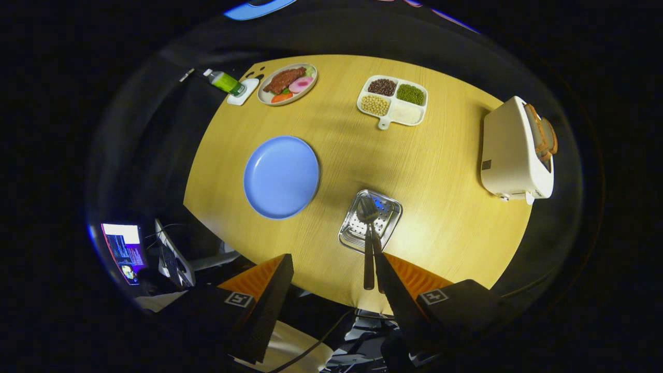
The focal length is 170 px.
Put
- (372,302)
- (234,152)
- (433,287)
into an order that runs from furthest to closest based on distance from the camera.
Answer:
(234,152), (372,302), (433,287)

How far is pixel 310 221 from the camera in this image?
14.03 inches

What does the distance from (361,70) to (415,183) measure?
0.393 metres

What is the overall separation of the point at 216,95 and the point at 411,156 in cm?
105.4

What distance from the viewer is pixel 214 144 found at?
0.461 meters

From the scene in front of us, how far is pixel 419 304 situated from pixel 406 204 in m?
0.265

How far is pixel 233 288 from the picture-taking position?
0.077m

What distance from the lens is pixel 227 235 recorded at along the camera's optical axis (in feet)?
1.391

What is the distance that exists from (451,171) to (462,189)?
50 mm

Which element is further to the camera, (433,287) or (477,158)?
(477,158)

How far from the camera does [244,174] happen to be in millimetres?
378

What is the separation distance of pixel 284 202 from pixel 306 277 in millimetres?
211

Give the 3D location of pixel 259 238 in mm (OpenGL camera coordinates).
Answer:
(-192, -132, -389)

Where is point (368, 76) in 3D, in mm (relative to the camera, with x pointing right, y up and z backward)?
(90, 363, -350)

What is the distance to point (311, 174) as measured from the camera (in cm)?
35.6

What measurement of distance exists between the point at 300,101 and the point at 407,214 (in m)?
0.409

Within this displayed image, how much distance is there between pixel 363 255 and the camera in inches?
12.92

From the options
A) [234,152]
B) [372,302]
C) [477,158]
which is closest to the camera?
[477,158]

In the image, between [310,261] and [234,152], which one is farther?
[234,152]

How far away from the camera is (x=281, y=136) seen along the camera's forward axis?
36.0 cm

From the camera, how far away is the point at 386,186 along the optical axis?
1.060 feet

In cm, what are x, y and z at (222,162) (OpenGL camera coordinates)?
(-35.2, 10.9, -44.1)

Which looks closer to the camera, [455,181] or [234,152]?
[455,181]
